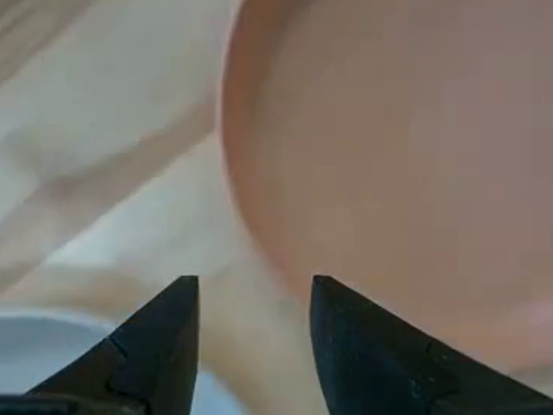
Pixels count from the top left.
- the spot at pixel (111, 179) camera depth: 17 cm
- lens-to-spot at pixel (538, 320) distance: 21 cm
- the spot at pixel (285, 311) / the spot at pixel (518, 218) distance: 9 cm
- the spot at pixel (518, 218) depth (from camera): 20 cm
